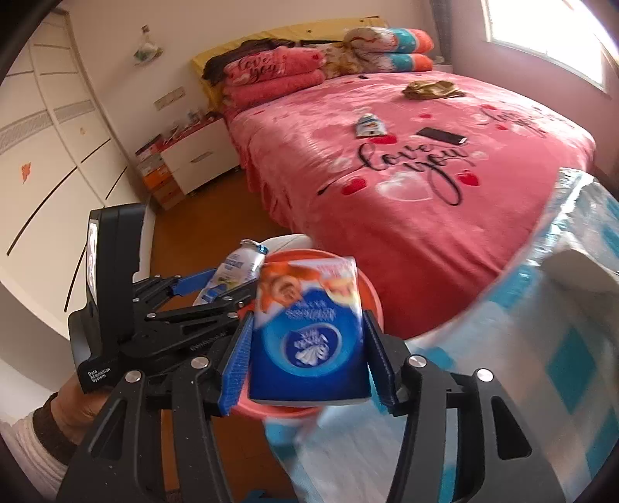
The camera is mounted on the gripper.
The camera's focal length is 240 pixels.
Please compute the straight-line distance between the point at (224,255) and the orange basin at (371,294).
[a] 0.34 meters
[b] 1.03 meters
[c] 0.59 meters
[b] 1.03 meters
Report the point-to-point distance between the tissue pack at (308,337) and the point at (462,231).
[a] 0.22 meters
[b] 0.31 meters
[b] 0.31 meters
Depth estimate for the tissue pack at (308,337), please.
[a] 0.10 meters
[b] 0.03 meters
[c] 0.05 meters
[a] 0.10 meters
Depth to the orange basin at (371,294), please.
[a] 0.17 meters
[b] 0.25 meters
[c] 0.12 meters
[b] 0.25 meters
